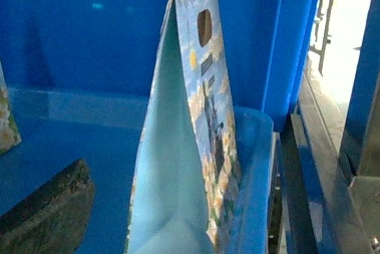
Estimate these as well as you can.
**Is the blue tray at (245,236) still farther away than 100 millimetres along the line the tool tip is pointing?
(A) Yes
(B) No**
B

